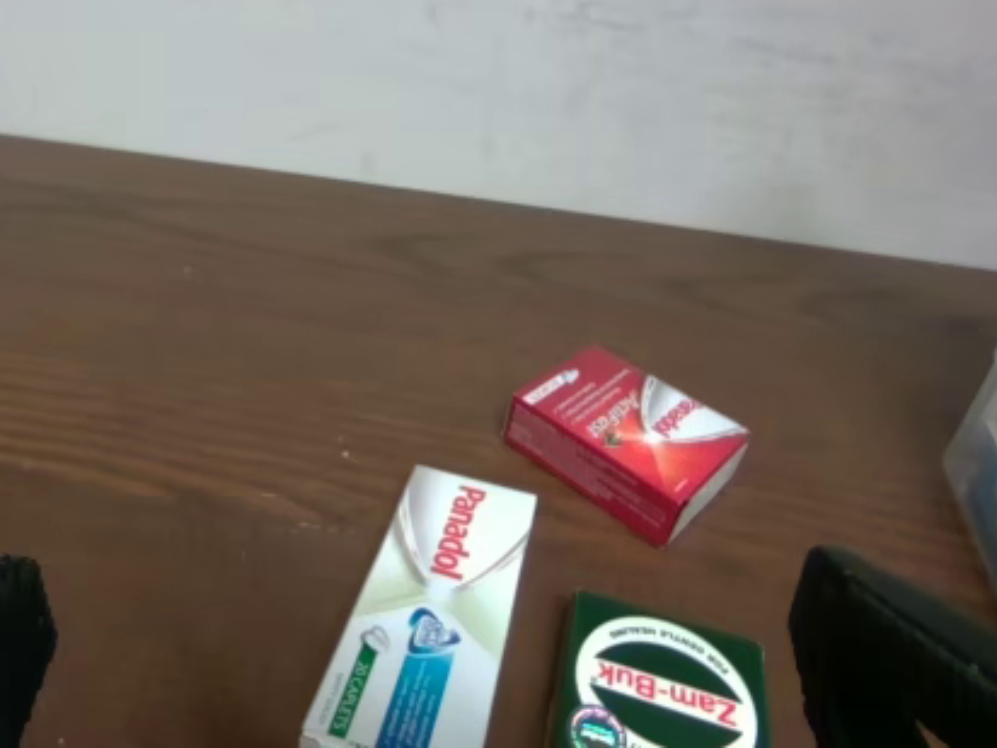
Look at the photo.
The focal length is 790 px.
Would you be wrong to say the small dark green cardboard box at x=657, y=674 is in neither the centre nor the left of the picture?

No.

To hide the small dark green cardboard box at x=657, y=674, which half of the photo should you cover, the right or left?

Right.

